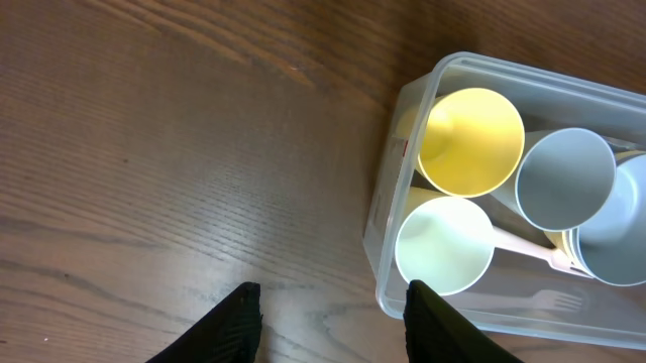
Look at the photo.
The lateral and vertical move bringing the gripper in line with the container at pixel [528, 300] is 0.22m right and 0.21m down.
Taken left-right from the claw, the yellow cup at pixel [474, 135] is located 0.12m right.
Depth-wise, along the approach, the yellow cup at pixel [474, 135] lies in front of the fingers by 0.19m.
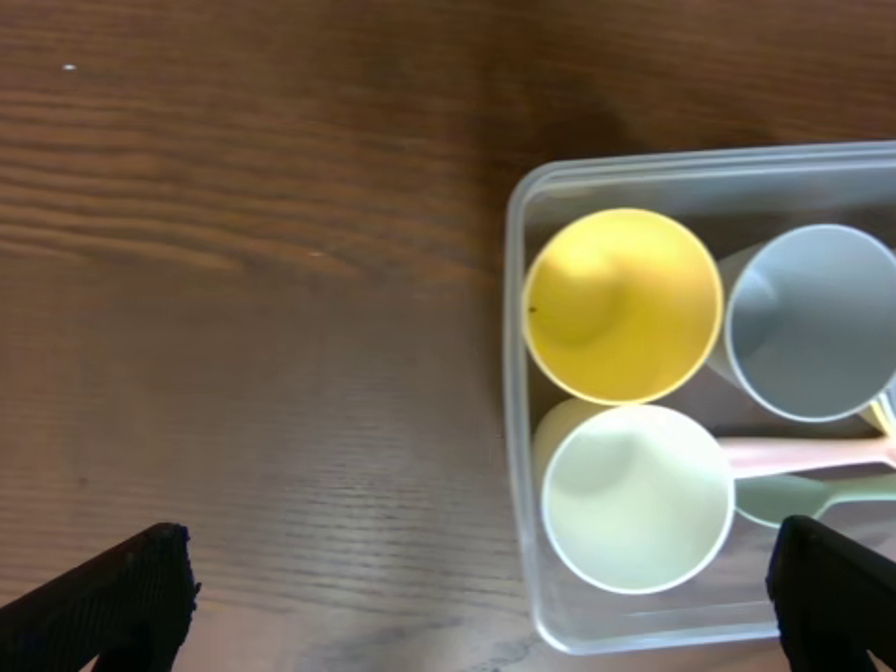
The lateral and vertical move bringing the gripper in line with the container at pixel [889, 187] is 0.19m right and 0.01m up.
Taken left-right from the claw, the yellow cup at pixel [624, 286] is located 0.08m right.
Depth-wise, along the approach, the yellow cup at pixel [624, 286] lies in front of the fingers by 0.21m.
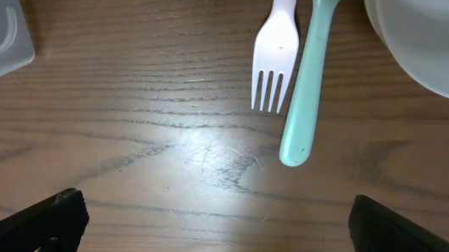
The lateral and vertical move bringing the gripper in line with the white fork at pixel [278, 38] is 0.04m right and 0.04m up.
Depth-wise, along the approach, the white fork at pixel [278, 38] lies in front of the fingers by 0.09m.
